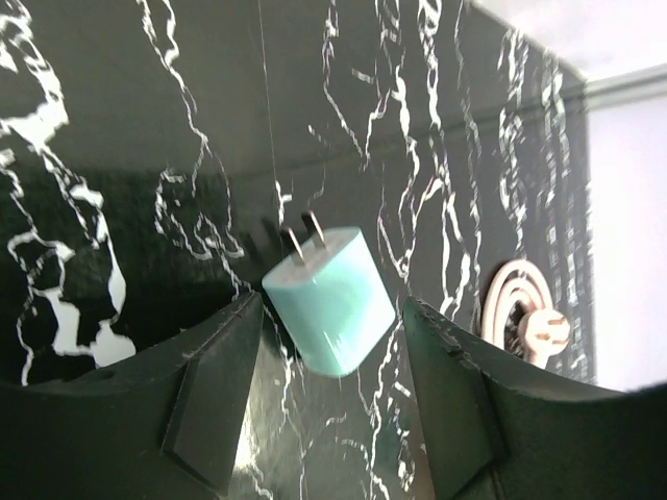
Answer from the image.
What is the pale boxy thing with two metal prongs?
A plug-in power adapter
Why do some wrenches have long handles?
A longer handle gives more leverage, so it takes less force to turn a tight bolt.
Out of pixel [115, 114] and pixel [642, 18], which one is the farther away?
Pixel [642, 18]
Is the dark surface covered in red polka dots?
No, it has white marble-like veins
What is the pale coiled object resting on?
The dark, white-veined surface
Please tell me the depth of the plug at pixel [331, 302] as seen from the camera. Give it in centimetres.
14.7 cm
How far is the plug at pixel [331, 302] located from pixel [184, 283]? Give it in centimetres.
5.1 cm
Depth check: is pixel [278, 374] in front of pixel [184, 283] from the camera's point of view? (Y/N)
N
